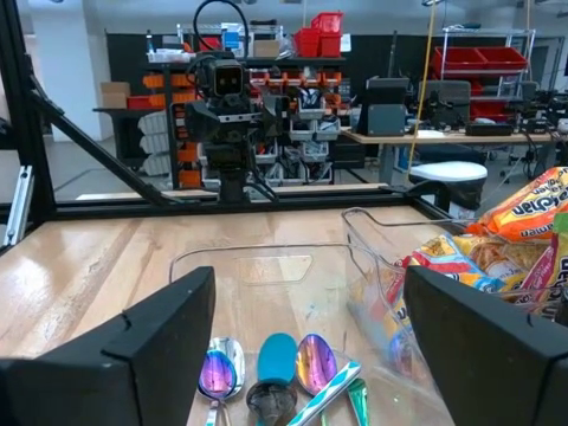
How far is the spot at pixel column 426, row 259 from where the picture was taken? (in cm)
roughly 37.4 cm
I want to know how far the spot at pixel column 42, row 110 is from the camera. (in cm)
roughly 65.2 cm
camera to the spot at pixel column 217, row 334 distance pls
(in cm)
roughly 37.6 cm
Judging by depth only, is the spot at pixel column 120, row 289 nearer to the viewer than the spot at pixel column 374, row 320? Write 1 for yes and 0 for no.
0
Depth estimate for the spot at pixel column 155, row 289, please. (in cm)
roughly 45.2 cm
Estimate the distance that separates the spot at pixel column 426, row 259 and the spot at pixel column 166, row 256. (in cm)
roughly 34.3 cm
